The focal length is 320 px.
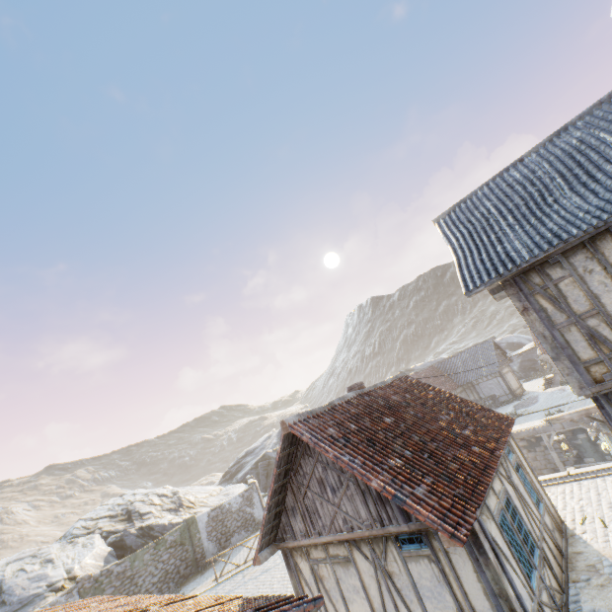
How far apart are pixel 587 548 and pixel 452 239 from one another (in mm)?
9070

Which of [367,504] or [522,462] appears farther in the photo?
[522,462]

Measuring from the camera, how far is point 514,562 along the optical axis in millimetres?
6349

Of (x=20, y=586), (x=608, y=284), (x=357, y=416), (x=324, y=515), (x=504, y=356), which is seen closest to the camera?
(x=608, y=284)

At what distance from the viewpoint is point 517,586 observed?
5.95 meters

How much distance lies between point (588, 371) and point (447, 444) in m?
3.68

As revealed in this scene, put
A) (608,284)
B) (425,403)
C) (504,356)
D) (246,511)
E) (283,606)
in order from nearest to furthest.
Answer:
1. (283,606)
2. (608,284)
3. (425,403)
4. (246,511)
5. (504,356)

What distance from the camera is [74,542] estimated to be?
69.8 feet

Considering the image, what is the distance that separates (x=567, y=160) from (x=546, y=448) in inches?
732

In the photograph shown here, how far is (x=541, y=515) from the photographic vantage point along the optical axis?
8537 millimetres

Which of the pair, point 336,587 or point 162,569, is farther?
point 162,569

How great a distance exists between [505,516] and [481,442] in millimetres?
2116

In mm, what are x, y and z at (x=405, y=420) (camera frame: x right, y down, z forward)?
(2977, 3435, 9429)

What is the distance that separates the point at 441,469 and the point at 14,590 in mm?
23904

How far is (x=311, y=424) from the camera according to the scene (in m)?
8.10

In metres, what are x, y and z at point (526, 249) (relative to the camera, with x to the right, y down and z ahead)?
(4.98, -1.27, 7.14)

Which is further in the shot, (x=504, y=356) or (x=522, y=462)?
(x=504, y=356)

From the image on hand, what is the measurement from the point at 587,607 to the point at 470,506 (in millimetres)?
3754

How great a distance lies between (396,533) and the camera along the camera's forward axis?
6.96m

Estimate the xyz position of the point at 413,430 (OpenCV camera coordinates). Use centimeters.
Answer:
(303, 355, 889)

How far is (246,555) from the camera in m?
19.7

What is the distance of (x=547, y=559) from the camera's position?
7466 millimetres

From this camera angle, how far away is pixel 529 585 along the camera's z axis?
6230 millimetres
